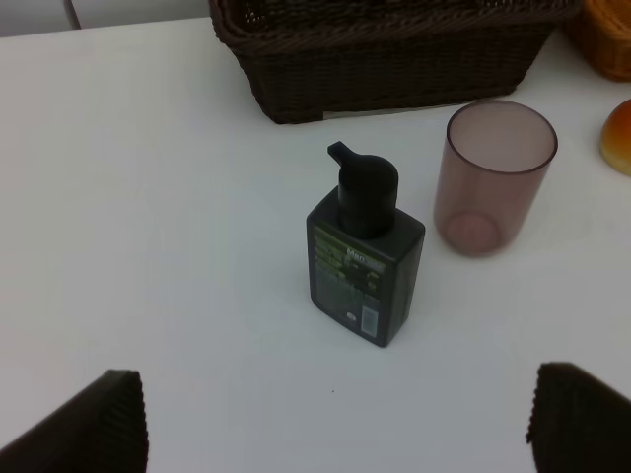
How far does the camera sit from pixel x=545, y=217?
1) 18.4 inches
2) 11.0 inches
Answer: 1
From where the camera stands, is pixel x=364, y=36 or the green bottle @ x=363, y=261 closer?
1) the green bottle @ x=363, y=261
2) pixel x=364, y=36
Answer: 1
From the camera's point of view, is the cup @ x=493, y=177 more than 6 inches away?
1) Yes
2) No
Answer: 1
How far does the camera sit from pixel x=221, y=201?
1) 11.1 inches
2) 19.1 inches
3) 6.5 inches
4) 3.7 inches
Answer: 2
